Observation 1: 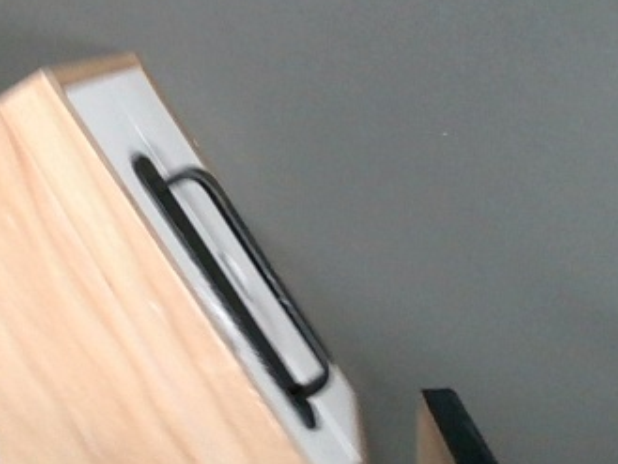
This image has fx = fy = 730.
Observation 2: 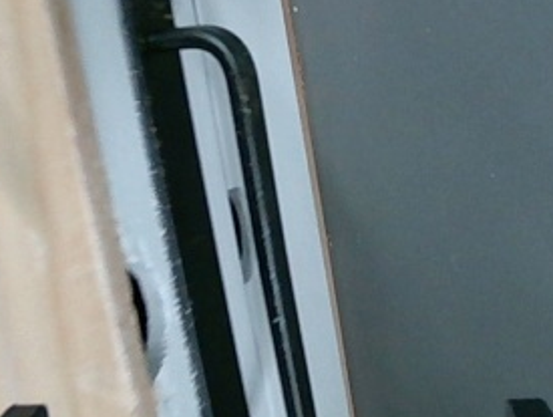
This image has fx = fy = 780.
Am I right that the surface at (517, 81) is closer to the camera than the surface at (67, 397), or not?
No.
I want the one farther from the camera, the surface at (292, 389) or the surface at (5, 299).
The surface at (292, 389).
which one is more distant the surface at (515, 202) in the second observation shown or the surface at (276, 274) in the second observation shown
The surface at (515, 202) in the second observation shown.
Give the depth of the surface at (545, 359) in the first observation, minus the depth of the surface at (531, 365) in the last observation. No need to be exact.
22 centimeters.
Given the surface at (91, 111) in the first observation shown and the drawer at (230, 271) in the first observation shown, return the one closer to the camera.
The surface at (91, 111) in the first observation shown.
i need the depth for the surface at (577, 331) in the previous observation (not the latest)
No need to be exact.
63 centimeters.
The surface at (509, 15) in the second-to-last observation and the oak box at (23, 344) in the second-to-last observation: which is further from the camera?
The surface at (509, 15) in the second-to-last observation.
